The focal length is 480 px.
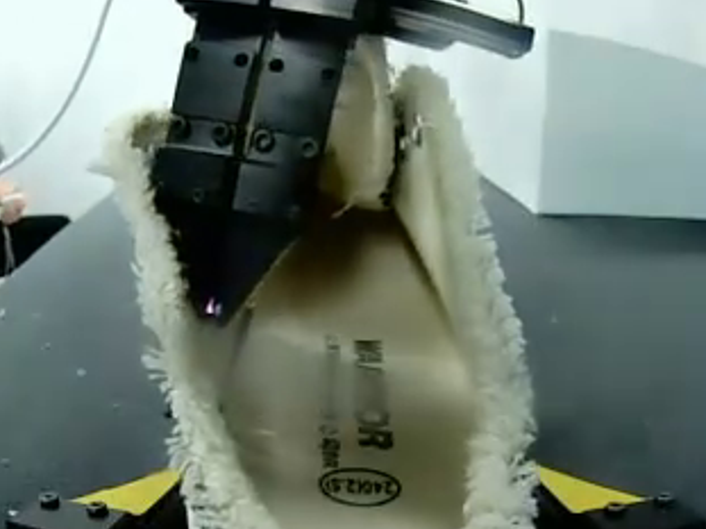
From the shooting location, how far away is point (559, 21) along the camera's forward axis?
4.512ft

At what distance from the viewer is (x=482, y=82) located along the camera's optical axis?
0.432 meters

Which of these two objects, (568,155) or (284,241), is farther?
(568,155)

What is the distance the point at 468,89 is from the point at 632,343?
36.4 cm

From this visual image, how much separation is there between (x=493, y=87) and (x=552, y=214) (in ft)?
0.455

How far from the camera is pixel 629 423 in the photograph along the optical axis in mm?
139

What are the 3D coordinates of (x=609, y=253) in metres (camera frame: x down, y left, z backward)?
(-0.010, -0.165, -0.278)

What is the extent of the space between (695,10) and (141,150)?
207.4 cm

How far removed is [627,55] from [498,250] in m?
0.195

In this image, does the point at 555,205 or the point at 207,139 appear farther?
the point at 555,205

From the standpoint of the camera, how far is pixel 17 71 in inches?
49.82

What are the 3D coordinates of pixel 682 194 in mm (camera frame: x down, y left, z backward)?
(-68, -287, -347)

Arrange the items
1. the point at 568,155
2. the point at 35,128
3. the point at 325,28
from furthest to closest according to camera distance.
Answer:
the point at 35,128 > the point at 568,155 > the point at 325,28

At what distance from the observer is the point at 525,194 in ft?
1.177

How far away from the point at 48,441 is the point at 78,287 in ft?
0.449

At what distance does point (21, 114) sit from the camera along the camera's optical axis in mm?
1329

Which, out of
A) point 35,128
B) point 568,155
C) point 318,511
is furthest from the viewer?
point 35,128

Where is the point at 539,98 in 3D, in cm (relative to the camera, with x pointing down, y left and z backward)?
(-12.4, -13.5, -32.1)

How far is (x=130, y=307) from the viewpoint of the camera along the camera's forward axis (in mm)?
222

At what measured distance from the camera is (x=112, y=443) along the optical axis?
136mm

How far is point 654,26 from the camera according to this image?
1359mm

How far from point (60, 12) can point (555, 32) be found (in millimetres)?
1590

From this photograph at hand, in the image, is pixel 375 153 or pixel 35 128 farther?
pixel 35 128
